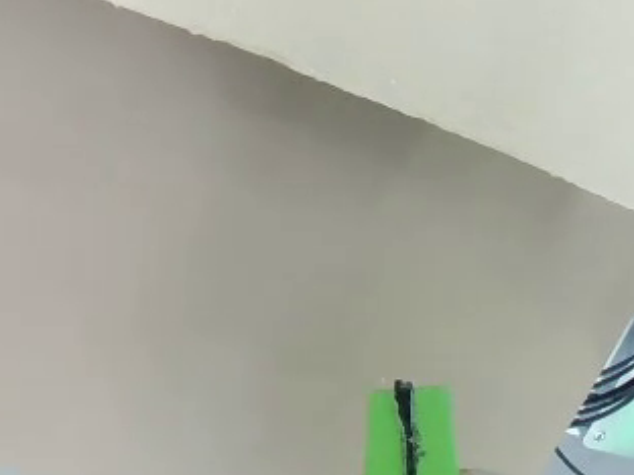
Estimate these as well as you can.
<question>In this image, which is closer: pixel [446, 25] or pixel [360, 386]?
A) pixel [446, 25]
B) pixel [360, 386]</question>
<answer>A)</answer>
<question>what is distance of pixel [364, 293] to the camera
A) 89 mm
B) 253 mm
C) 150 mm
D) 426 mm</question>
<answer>D)</answer>
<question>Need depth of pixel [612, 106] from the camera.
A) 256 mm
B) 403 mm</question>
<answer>A)</answer>
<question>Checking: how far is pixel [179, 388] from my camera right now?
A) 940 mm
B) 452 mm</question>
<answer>B)</answer>
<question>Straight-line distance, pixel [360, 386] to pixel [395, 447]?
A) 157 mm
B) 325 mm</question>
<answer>B)</answer>
